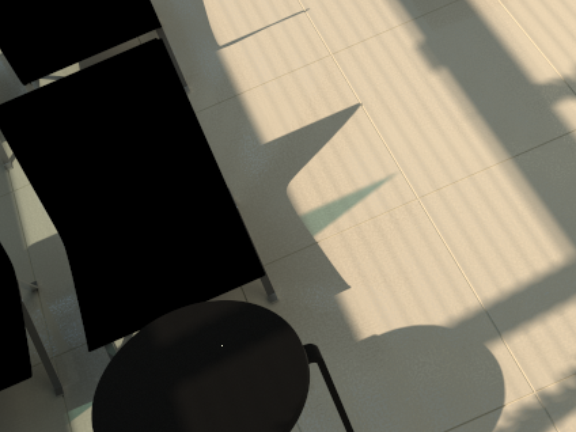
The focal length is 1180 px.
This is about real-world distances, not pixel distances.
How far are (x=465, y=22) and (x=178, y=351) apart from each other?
2675mm

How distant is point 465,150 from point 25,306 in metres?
1.94

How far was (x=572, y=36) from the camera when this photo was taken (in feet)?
17.7

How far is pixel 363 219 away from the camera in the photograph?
4955mm

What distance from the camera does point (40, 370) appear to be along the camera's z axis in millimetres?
4868

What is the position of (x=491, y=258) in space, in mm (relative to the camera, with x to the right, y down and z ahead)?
(795, 168, 4609)

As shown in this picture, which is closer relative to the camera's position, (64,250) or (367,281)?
(367,281)

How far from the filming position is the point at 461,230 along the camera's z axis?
15.6ft

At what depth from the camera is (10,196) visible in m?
5.71

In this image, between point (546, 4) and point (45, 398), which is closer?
point (45, 398)

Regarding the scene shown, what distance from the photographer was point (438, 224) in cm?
482

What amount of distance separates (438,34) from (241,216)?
1.51 metres

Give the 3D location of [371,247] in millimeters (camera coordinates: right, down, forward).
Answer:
(342, 133, 4830)

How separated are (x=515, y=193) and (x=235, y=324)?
1.63 metres

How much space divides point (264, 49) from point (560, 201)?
188cm

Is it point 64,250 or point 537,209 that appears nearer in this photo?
point 537,209

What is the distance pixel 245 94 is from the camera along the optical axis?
5758 millimetres

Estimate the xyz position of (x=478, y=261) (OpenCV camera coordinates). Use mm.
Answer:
(748, 179, 4616)

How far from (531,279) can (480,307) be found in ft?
0.75

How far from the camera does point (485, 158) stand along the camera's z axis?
5008 mm

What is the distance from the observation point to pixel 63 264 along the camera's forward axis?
5.28 meters
